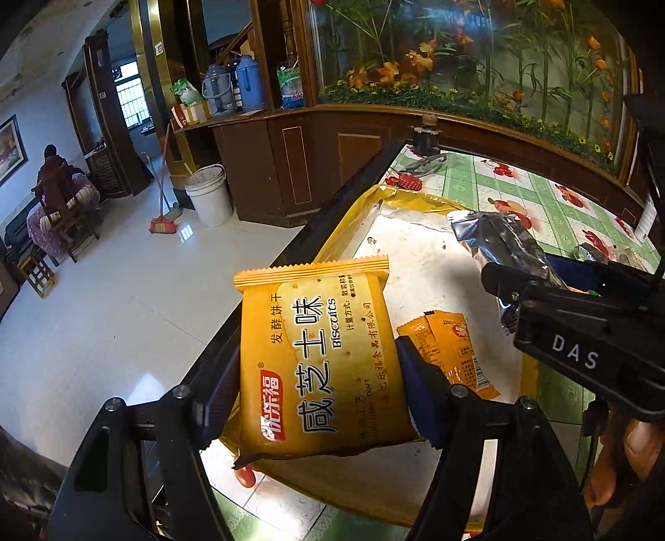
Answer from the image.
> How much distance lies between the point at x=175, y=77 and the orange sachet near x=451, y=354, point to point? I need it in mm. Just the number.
2068
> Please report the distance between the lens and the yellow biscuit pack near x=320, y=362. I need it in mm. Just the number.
98
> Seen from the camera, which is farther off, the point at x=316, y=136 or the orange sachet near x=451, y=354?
point at x=316, y=136
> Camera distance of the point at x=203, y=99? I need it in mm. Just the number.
1268
